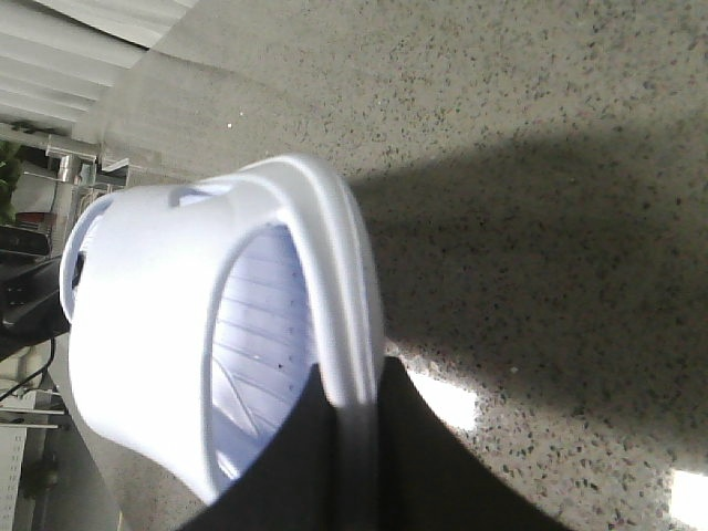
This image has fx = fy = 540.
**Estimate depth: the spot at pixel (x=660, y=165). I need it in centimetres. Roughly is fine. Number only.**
19

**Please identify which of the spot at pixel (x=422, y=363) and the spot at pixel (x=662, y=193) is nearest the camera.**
spot at pixel (x=662, y=193)

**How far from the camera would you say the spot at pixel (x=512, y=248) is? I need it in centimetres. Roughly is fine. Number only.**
23

